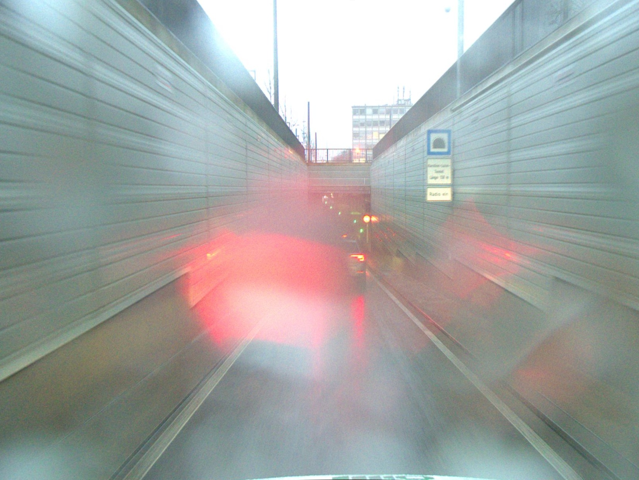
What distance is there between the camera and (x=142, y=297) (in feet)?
21.8

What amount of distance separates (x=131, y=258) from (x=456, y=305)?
9.97 metres

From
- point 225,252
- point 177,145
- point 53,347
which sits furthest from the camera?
point 225,252

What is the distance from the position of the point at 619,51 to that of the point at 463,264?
8.87 metres

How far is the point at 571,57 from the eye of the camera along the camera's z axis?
7.53m

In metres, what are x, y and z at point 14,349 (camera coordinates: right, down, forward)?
(-1.86, 0.63, 4.02)

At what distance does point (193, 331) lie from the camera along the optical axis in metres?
9.10

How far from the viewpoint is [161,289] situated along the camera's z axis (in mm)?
7416

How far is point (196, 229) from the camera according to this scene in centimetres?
934

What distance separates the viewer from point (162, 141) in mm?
7319

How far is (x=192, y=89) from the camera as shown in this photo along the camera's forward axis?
29.9ft

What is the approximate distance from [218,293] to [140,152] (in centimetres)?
474

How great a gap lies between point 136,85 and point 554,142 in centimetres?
515

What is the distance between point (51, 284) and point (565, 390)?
4.92 m

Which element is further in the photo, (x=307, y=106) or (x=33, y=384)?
(x=307, y=106)

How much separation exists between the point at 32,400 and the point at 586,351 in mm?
5881

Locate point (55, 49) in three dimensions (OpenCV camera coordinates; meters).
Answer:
(-1.87, -1.29, 4.66)

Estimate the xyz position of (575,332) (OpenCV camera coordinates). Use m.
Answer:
(3.07, 1.05, 7.61)

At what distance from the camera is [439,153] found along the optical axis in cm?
1490

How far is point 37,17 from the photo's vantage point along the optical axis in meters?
4.36

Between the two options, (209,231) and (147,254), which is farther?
(209,231)

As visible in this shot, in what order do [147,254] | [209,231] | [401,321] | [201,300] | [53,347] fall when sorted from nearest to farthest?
[53,347] → [147,254] → [201,300] → [209,231] → [401,321]

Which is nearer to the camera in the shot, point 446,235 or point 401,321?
point 401,321
